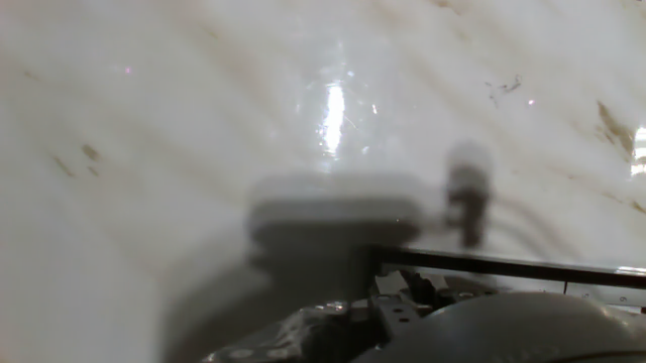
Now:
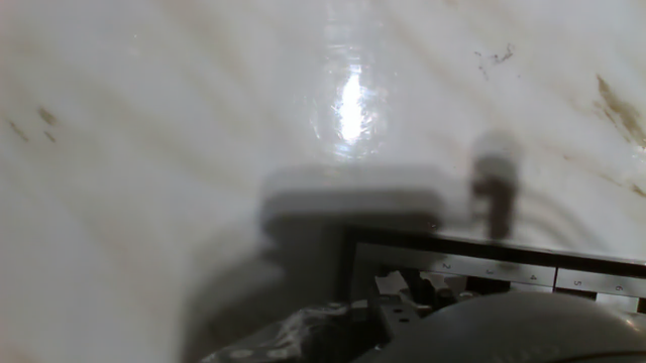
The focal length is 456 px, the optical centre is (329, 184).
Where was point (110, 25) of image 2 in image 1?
[148, 66]
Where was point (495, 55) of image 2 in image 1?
[504, 86]
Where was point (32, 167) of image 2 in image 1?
[76, 199]
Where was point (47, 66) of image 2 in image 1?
[89, 104]
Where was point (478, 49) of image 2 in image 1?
[488, 80]
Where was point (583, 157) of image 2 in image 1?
[587, 177]
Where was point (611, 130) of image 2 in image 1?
[611, 151]
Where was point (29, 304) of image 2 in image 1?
[75, 327]
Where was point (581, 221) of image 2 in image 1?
[587, 236]
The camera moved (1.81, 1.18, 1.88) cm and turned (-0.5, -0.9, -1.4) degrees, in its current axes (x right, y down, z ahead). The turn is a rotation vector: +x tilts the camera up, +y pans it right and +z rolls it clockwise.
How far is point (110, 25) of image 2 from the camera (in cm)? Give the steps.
Same point in image 1: (148, 66)
Lens distortion: small
Without the rotation = (148, 66) rotated by (0.5, 0.9, 1.4) degrees = (159, 58)
Shift in x = 159 - 110 = 49 px
Pixels from centre = 159 - 329 = -170 px
Depth = (focal length * move right - pixels from centre * move ahead) / shift = (456 * 1.81 - (-170) * 1.88) / 49 = (825.36 - (-319.6)) / 49 = 1144.96 / 49 = 23.4 cm
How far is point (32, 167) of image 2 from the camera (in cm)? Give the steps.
Same point in image 1: (76, 199)
Lens distortion: small
Without the rotation = (76, 199) rotated by (0.5, 0.9, 1.4) degrees = (85, 189)
Shift in x = 85 - 32 = 53 px
Pixels from centre = 85 - 329 = -244 px
Depth = (focal length * move right - pixels from centre * move ahead) / shift = (456 * 1.81 - (-244) * 1.88) / 53 = (825.36 - (-458.72)) / 53 = 1284.08 / 53 = 24.2 cm
